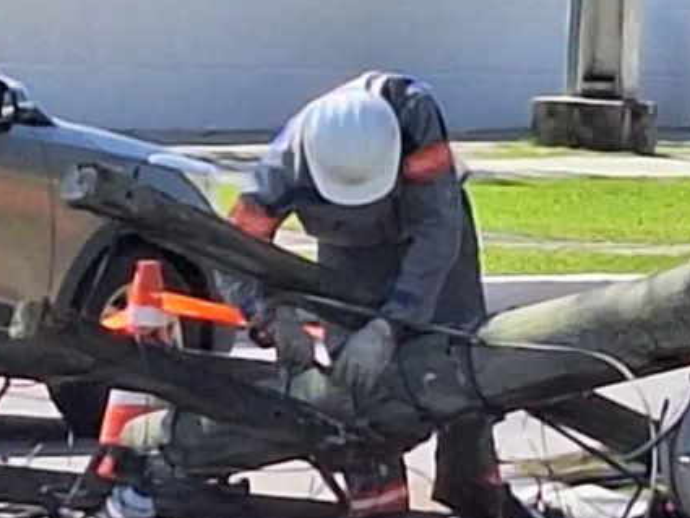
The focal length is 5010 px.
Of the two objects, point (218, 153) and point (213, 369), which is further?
point (218, 153)

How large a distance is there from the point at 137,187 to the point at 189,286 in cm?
583

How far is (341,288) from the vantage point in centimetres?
1440

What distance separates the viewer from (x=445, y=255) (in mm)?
14152

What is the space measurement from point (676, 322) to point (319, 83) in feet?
132

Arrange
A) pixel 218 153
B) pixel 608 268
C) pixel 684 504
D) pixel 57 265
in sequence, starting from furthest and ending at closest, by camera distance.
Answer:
pixel 218 153
pixel 608 268
pixel 57 265
pixel 684 504

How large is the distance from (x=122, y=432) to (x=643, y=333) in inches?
78.6

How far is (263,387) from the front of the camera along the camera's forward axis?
13762 millimetres

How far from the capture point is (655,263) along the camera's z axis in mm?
29076

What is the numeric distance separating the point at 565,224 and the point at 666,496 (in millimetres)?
20307

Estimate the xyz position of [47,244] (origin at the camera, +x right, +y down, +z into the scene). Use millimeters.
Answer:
(-1193, -59, 20134)

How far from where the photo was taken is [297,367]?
1395cm

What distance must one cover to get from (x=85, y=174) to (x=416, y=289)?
121 centimetres

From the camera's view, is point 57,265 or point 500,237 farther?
point 500,237

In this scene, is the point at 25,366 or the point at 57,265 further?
the point at 57,265

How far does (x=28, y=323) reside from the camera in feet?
42.8

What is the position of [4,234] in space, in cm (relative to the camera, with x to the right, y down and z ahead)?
(-136, -10, 1995)

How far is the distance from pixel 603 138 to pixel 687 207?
10.6m

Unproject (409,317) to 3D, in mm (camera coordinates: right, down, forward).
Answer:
(180, 162, 13918)

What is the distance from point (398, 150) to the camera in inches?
556

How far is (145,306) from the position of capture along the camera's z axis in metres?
15.5

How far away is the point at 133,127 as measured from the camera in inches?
2038

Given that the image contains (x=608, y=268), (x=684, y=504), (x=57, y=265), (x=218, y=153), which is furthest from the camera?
(x=218, y=153)
